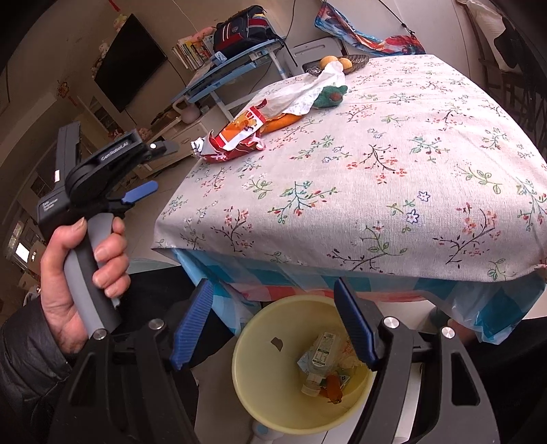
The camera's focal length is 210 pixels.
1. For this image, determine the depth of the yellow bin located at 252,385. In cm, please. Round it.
27 centimeters.
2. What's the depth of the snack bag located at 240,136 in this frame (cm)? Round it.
27 centimeters.
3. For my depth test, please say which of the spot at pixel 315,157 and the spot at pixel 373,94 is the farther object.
The spot at pixel 373,94.
